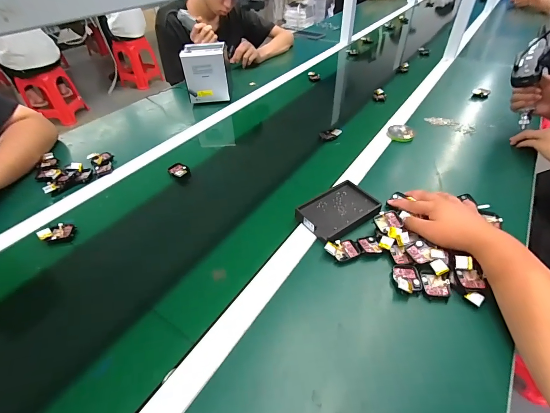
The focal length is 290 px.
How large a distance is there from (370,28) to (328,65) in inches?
17.27

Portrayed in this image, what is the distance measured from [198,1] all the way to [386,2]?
1706 mm

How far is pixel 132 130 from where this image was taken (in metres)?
0.904

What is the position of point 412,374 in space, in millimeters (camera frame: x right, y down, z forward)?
(187, 229, 400)

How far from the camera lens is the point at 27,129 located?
684mm

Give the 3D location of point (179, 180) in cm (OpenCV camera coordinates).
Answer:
(-21.3, -5.8, 65.6)

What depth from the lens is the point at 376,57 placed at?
2.554 metres

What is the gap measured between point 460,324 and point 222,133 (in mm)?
855

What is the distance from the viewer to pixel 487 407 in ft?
1.154

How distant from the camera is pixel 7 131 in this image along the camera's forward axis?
2.229ft

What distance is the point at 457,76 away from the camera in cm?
190.6

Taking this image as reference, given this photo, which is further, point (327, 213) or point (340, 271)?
point (327, 213)

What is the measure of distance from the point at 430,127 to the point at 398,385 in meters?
0.616

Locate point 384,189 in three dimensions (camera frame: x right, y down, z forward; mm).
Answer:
(286, -45, 767)

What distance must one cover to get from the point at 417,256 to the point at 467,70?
2.073 meters

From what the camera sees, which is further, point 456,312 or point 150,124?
point 150,124

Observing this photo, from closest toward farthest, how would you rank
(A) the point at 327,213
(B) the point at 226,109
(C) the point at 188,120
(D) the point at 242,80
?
(A) the point at 327,213
(B) the point at 226,109
(C) the point at 188,120
(D) the point at 242,80

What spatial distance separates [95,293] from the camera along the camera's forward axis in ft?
1.693

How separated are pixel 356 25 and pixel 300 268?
2403 millimetres

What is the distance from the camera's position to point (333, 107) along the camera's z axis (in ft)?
5.254

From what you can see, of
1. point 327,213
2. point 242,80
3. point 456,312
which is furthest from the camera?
point 242,80

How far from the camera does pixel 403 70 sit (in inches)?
43.12

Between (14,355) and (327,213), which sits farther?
(14,355)
